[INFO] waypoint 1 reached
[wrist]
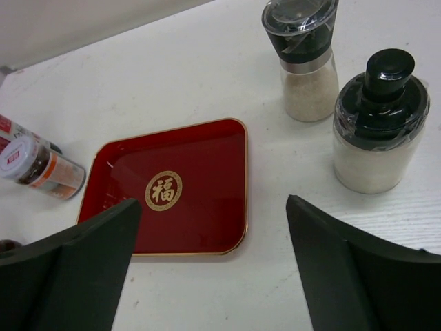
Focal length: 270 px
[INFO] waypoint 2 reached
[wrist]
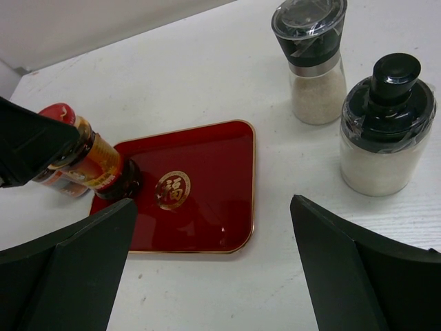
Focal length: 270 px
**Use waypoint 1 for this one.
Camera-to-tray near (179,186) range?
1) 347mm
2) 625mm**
1) 347mm

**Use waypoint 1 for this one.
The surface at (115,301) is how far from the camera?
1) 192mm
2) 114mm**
2) 114mm

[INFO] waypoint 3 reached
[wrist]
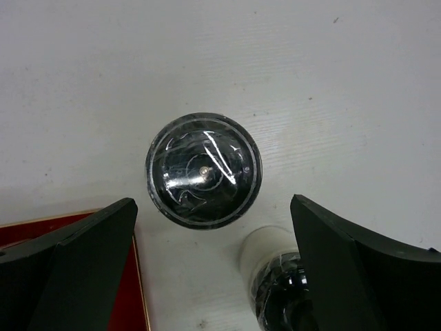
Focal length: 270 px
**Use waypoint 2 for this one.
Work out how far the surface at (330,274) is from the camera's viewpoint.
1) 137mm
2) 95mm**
2) 95mm

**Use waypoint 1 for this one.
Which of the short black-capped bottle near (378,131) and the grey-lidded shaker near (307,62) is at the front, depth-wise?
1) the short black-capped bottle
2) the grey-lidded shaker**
1) the short black-capped bottle

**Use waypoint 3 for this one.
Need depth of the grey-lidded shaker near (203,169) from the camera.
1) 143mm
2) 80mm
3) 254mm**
1) 143mm

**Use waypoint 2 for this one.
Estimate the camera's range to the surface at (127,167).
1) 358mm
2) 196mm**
1) 358mm

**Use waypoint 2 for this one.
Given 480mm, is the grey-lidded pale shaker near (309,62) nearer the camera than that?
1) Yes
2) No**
1) Yes

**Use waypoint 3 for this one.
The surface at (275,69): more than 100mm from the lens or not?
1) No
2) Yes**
2) Yes

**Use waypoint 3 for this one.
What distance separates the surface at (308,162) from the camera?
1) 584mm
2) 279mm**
2) 279mm

